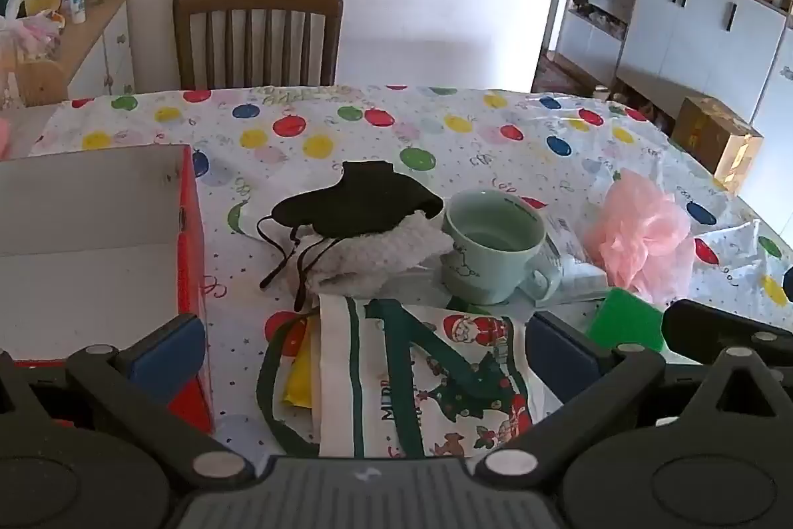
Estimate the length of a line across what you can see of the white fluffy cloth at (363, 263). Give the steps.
True span ~ 11.5 cm
Edge pixels: (306, 282), (450, 236)
Span in pixels = sqrt((450 - 306)**2 + (282 - 236)**2) = 151 px
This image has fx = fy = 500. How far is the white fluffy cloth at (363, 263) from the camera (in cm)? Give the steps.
Distance from the camera = focal length * true span / span in pixels = 500 * 11.5 / 151 = 38.1 cm
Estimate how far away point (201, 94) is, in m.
0.70
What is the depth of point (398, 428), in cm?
30.1
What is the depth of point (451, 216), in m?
0.42
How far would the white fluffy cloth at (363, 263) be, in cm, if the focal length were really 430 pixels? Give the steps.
Distance from the camera = focal length * true span / span in pixels = 430 * 11.5 / 151 = 32.7 cm
